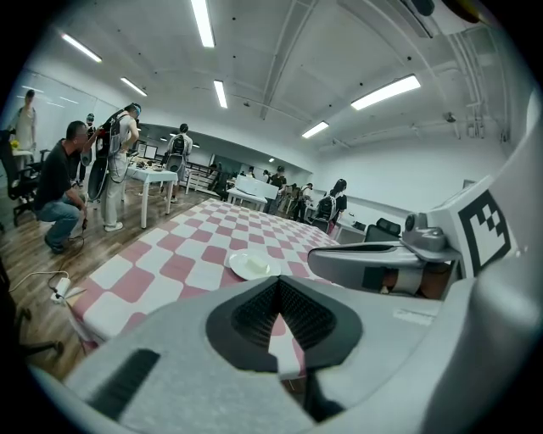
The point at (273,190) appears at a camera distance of 220 centimetres.
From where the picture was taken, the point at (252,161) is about 506 centimetres away.
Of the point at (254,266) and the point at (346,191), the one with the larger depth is the point at (346,191).
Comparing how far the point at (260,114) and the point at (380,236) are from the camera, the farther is the point at (260,114).
